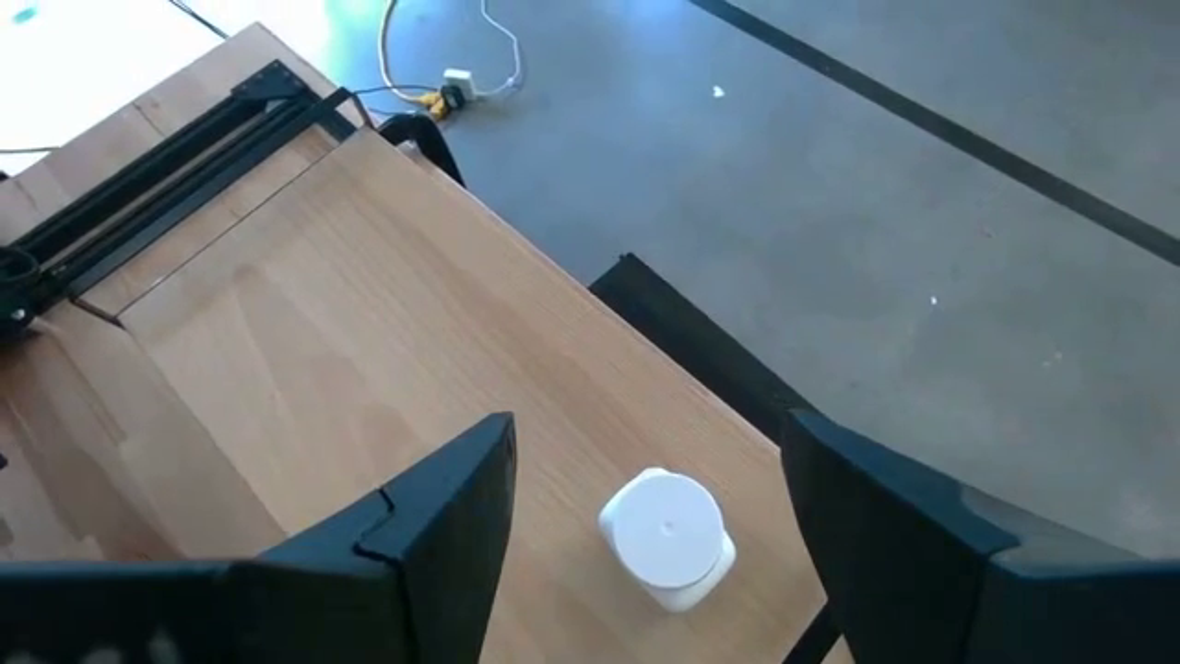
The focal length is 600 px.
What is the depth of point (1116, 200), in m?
1.48
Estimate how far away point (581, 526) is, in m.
0.29
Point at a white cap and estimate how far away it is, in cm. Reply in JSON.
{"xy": [666, 528], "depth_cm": 20.8}
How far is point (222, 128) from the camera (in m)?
0.61
